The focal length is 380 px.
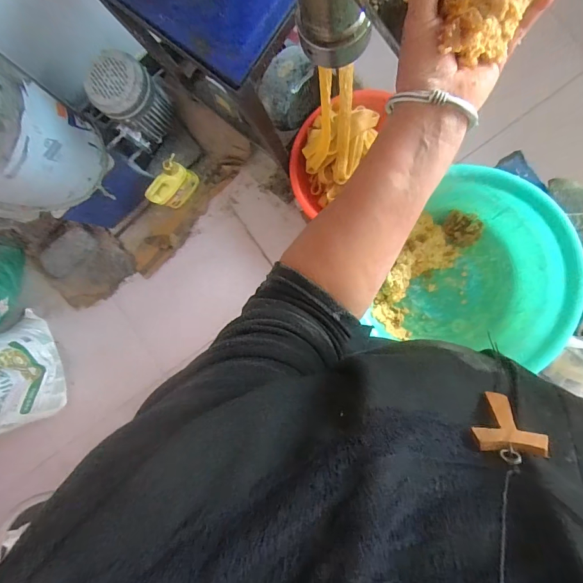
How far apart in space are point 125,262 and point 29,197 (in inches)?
19.13

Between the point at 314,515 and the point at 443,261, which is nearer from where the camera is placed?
the point at 314,515

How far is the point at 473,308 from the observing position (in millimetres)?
856

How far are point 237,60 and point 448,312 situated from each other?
681mm

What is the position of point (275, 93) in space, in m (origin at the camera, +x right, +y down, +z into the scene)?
(-0.046, -0.553, 1.056)

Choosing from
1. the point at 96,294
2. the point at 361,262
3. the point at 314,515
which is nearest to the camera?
the point at 314,515

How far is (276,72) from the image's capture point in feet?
3.383

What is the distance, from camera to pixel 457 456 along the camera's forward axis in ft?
0.572

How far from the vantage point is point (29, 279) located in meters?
1.509

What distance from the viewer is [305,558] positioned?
4.83 inches

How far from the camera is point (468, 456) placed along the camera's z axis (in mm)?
176

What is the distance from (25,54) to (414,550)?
1.413m

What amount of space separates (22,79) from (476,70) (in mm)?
898

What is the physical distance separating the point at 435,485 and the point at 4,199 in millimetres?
1153

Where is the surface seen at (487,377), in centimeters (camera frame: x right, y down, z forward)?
(11.2, 4.9, 21.6)

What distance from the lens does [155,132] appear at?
46.91 inches

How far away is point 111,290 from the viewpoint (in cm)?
147.7

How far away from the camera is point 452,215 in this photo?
32.21 inches

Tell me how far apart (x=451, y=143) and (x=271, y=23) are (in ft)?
1.791

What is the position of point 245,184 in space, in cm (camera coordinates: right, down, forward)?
(-16.5, -38.7, 136.3)

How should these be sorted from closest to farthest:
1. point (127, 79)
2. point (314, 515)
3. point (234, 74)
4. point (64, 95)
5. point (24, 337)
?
point (314, 515) → point (234, 74) → point (127, 79) → point (64, 95) → point (24, 337)

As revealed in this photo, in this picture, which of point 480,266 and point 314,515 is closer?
point 314,515

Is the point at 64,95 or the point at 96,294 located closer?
the point at 64,95
